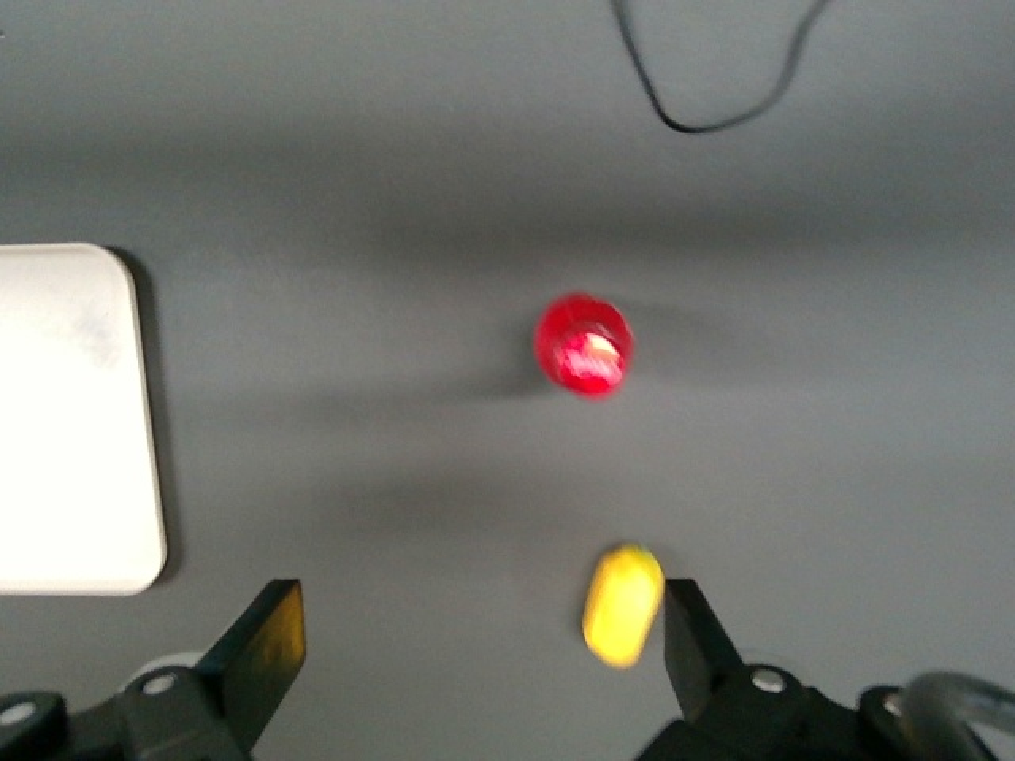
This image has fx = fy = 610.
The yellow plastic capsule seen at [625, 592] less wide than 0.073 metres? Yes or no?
yes
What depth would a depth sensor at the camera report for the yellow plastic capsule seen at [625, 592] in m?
The camera is 0.407 metres from the yellow plastic capsule seen at [625, 592].
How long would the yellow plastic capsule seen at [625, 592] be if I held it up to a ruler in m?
Around 0.081 metres long.
